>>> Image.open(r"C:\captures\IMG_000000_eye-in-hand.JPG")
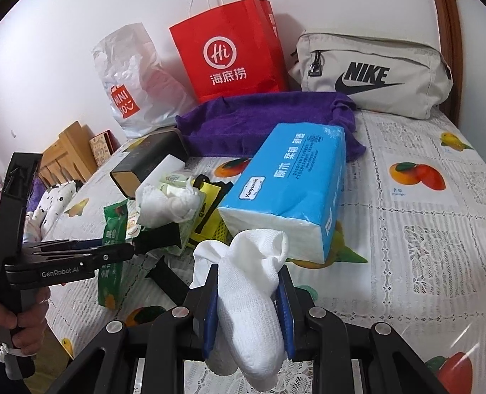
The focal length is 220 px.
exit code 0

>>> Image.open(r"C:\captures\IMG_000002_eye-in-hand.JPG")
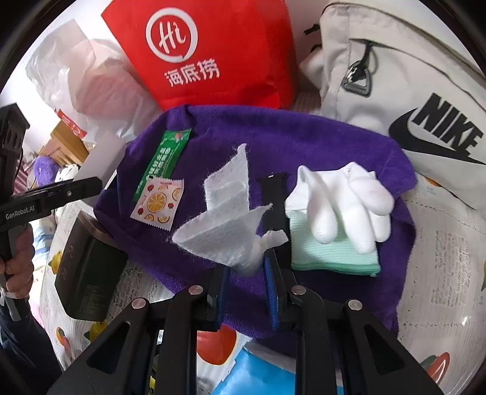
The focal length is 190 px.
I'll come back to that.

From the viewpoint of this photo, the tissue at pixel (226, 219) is 80 mm away.
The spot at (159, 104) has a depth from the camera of 282 mm.
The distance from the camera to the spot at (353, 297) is 110 mm.
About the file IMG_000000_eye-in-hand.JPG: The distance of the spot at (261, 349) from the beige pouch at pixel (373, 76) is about 464 mm.
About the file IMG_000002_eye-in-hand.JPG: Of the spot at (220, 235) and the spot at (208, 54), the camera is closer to the spot at (220, 235).
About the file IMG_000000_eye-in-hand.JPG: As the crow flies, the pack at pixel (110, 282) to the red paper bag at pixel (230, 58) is 492 mm.
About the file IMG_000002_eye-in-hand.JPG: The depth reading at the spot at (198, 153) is 236 mm.
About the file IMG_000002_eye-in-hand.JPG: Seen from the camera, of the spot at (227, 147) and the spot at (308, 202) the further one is the spot at (227, 147).
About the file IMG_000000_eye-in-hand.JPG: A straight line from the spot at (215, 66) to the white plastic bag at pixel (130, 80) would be 218 mm long.
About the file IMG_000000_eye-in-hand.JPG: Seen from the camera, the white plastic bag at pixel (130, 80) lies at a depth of 446 mm.
